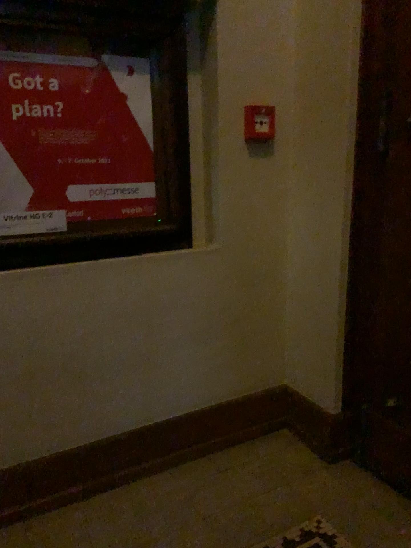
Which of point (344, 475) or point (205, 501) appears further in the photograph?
point (344, 475)

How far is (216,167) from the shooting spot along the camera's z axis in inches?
78.3

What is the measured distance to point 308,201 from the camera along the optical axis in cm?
206

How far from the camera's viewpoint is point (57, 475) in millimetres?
1799

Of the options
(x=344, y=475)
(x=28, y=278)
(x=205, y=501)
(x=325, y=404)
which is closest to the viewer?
(x=28, y=278)

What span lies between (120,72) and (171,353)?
1.17 meters

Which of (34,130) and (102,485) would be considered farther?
(102,485)

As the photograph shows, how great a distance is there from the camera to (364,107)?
1781 millimetres

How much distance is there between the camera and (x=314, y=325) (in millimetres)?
2100

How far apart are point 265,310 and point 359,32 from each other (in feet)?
4.04

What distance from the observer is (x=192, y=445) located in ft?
6.82

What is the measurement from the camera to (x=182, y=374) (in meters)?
2.03

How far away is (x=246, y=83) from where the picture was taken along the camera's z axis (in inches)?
74.4

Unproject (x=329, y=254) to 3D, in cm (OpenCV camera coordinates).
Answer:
(53, -6, 193)

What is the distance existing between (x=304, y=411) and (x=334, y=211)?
0.99 m

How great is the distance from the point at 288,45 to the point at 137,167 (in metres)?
0.83

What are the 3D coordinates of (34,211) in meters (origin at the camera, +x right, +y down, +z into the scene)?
(-0.63, -0.21, 1.69)

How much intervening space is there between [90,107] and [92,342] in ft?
3.01

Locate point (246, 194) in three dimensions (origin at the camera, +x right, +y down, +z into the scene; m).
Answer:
(0.18, -0.32, 2.00)

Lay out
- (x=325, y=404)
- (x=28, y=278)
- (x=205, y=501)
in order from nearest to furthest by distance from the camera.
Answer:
1. (x=28, y=278)
2. (x=205, y=501)
3. (x=325, y=404)

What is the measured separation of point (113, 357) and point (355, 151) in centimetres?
129

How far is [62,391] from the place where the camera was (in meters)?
1.77
